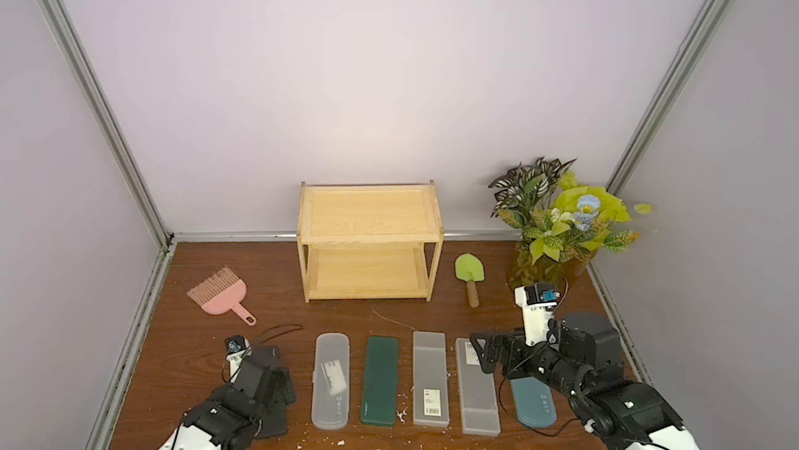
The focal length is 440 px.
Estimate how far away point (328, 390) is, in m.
0.937
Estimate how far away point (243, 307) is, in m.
1.083
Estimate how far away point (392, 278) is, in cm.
111.4
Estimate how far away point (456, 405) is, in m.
0.919
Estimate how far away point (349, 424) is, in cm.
89.8
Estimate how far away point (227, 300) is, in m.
1.100
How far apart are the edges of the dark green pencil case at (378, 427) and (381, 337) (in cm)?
19.9
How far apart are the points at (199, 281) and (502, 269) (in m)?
0.778
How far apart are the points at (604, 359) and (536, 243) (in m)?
0.443
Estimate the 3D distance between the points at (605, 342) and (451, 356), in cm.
47.6
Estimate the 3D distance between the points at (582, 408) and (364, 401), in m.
0.450
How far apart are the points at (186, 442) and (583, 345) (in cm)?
51.3
